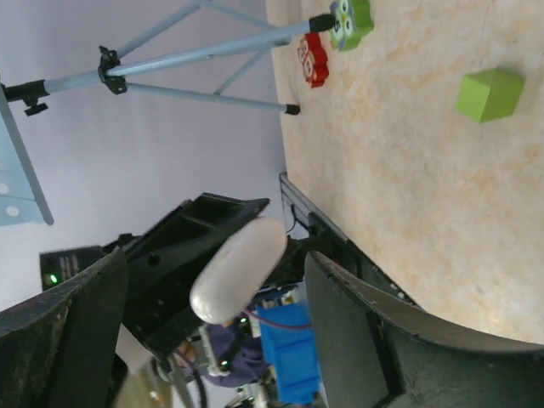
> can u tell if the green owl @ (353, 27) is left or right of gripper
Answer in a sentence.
With the gripper as reference, the green owl @ (353, 27) sits to the right.
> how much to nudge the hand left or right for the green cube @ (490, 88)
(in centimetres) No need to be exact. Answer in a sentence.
The left-right offset of the green cube @ (490, 88) with respect to the end effector is 17 centimetres right.
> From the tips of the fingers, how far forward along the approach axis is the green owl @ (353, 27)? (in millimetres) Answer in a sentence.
Depth-wise, along the approach, the green owl @ (353, 27) lies in front of the fingers by 310 millimetres.
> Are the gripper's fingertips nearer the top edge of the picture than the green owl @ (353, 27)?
No.
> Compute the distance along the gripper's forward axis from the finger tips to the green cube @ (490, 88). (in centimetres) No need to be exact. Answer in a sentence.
The gripper's remaining advance to be level with the green cube @ (490, 88) is 12 centimetres.
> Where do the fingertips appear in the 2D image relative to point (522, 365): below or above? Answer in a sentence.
In the 2D image, the fingertips are above point (522, 365).
